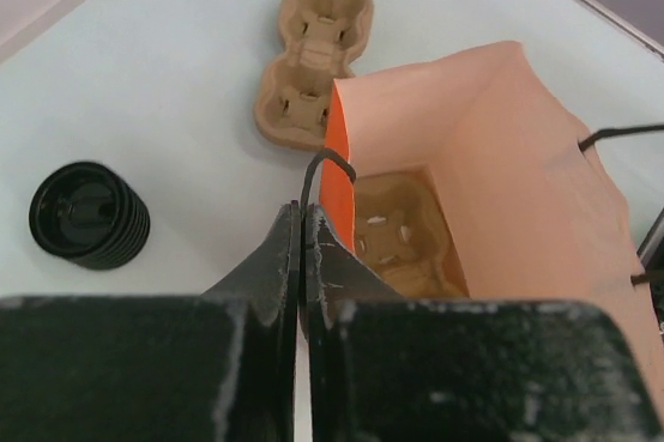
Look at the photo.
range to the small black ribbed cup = 43.0 centimetres.
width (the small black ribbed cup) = 10.9 centimetres.
